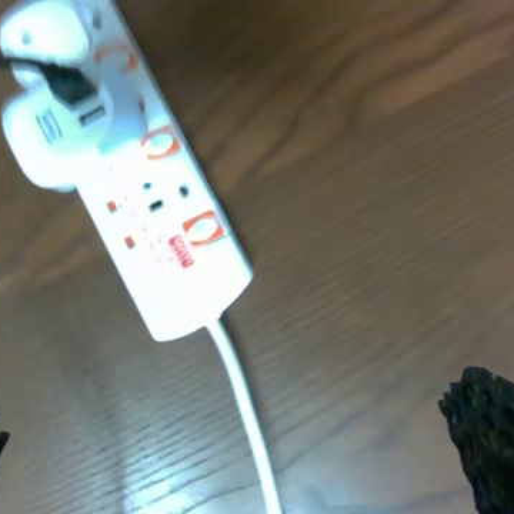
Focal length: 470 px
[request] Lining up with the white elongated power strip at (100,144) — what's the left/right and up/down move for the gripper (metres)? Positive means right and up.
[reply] [-0.051, 0.026]
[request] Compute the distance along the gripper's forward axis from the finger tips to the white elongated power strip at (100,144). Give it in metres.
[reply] 0.157
